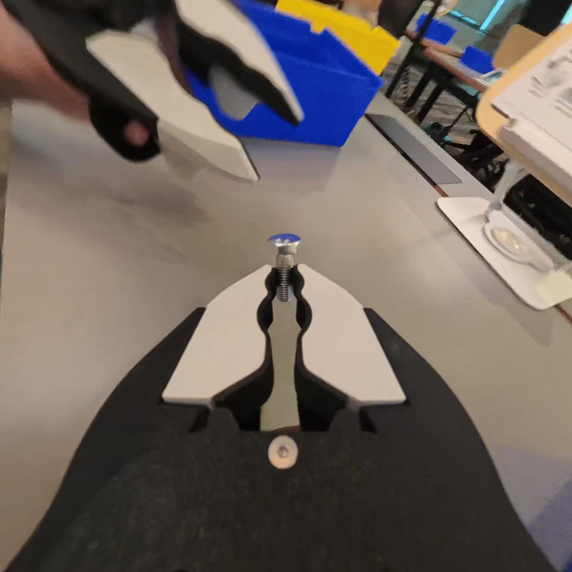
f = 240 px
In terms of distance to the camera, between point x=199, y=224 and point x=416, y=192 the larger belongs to point x=416, y=192.
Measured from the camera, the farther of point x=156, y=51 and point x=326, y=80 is point x=326, y=80.
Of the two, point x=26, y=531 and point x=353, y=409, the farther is point x=26, y=531.
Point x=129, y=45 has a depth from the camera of 116 mm.
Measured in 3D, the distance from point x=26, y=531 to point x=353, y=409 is 175 mm.
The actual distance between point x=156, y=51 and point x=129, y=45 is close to 11 mm.
